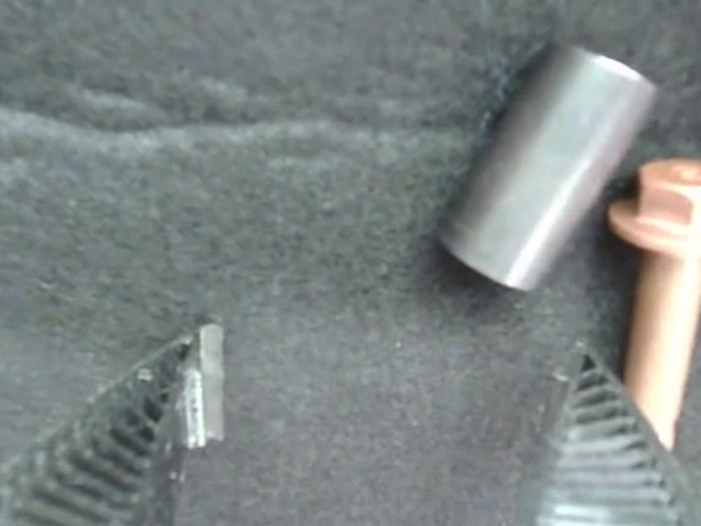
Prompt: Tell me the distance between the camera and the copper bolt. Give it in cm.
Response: 12.6 cm

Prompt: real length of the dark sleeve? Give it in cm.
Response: 3.8 cm

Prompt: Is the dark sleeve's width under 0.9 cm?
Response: no

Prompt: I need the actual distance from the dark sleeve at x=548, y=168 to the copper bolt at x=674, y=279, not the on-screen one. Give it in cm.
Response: 3.4 cm

